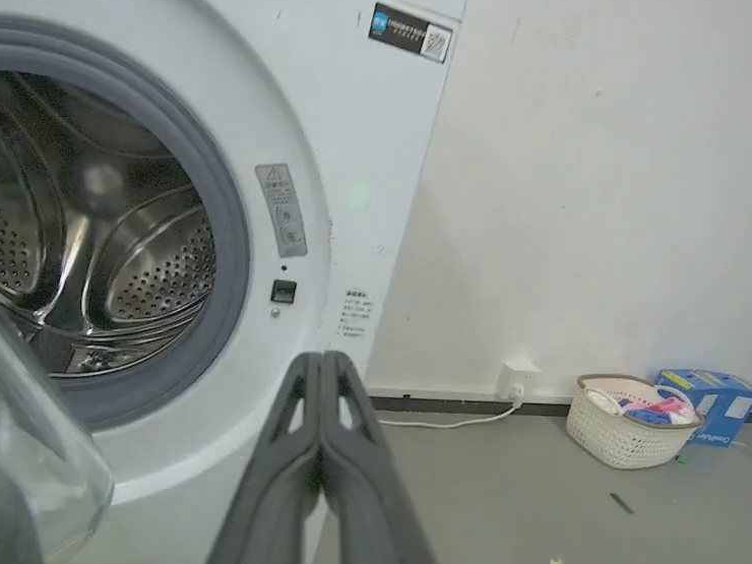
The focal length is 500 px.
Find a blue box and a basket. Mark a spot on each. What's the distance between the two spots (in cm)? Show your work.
Blue box: at (724, 394), depth ≈ 132.4 cm
Basket: at (633, 445), depth ≈ 118.6 cm
Gap in the image plane ≈ 35.6 cm
Depth gap = 132.4 − 118.6 = 13.8 cm
Distance = √(gap in the image plane² + depth gap²) = √(35.6² + 13.8²) = 38.2 cm
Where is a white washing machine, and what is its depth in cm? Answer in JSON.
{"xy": [203, 115], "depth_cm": 37.5}
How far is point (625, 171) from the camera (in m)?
1.089
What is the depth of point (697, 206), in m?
1.172
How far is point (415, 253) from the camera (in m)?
1.059
